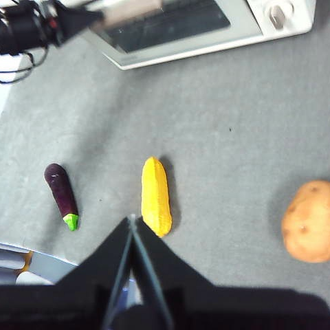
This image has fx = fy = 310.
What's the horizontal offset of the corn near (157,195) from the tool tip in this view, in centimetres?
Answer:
It comes to 3.5 centimetres to the right.
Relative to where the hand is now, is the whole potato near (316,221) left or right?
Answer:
Right for the whole potato near (316,221).
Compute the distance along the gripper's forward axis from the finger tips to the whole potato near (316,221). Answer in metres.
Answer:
Approx. 0.169 metres.
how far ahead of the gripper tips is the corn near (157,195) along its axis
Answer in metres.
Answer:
Looks like 0.318 metres.
